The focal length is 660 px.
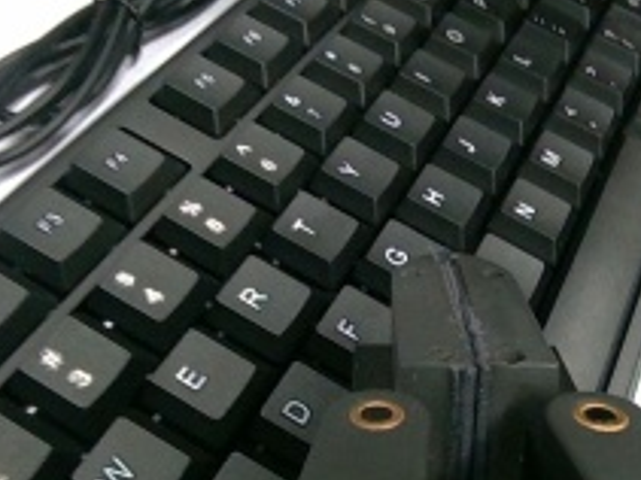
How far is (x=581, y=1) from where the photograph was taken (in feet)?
0.640

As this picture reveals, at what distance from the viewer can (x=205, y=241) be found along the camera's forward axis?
0.429 ft

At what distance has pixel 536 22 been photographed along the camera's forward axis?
185 millimetres

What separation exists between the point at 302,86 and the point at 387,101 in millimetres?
20

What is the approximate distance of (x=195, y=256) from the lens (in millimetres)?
133

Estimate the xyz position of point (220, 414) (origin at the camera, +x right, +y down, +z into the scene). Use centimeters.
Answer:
(-1.7, 3.0, 11.3)

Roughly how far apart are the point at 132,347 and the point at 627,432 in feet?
0.283

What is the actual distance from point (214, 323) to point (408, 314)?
5.1cm

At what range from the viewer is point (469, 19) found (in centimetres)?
18.0

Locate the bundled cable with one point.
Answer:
(65, 47)

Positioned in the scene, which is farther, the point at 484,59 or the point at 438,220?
the point at 484,59

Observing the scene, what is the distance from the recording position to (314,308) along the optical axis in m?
0.128

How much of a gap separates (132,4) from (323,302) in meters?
0.106

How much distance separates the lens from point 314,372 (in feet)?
0.389

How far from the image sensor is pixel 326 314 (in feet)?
0.409

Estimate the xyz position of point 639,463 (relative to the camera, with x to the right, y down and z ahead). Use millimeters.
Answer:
(30, 21, 57)

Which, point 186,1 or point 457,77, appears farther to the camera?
point 186,1

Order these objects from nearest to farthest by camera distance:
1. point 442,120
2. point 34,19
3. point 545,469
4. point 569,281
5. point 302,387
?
point 545,469 < point 302,387 < point 569,281 < point 442,120 < point 34,19
